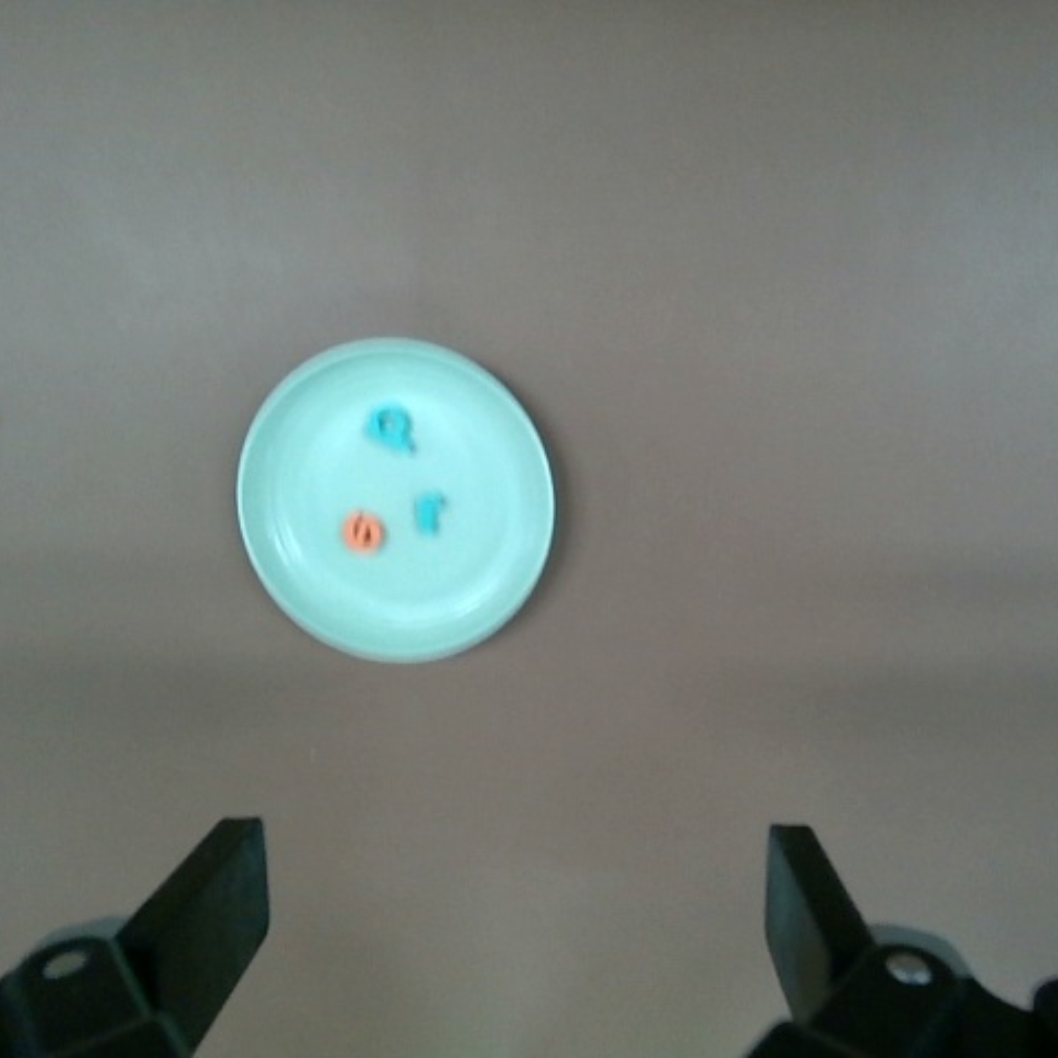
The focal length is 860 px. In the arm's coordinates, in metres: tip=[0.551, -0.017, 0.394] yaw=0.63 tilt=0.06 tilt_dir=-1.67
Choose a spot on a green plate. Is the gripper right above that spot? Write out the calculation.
Green plate: at (391, 430)
Where the gripper would land: (583, 525)
Offset right in the image ≈ -0.121 m
Offset up in the image ≈ 0.063 m
Image right, in the arm's axes = (cos(yaw), sin(yaw)) = (cos(0.63), sin(0.63)) = (0.808, 0.589)
Image up, in the arm's axes = (-sin(yaw), cos(yaw)) = (-0.589, 0.808)
Move = offset right × image right + offset up × image up = -0.121 × (0.808, 0.589) + 0.063 × (-0.589, 0.808) = (-0.135, -0.020) m
Target = tip + move = (0.551, -0.017) + (-0.135, -0.020) = (0.416, -0.037) m
Distance to move = √((-0.135)² + (-0.020)²) = 0.136 m
Lined up (within 0.02 m)? 0.136 ≥ 0.02, so no
